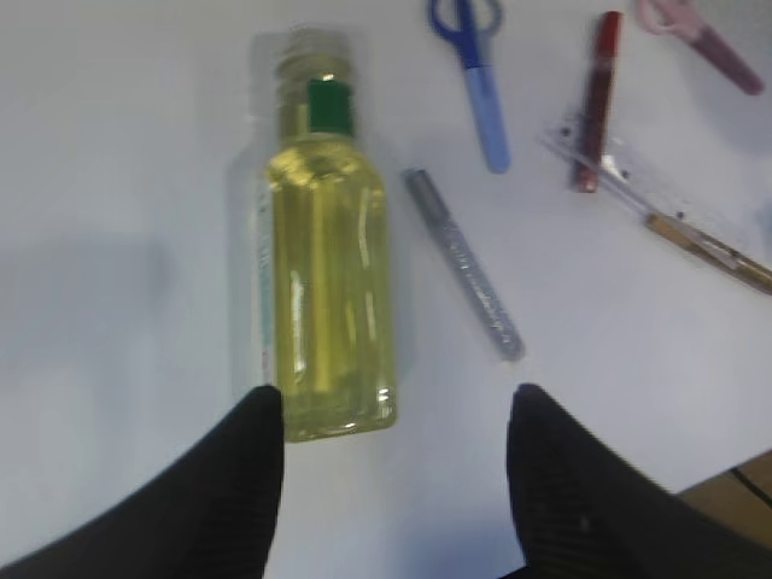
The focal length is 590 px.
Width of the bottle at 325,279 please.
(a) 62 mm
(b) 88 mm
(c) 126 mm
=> (a) 62 mm
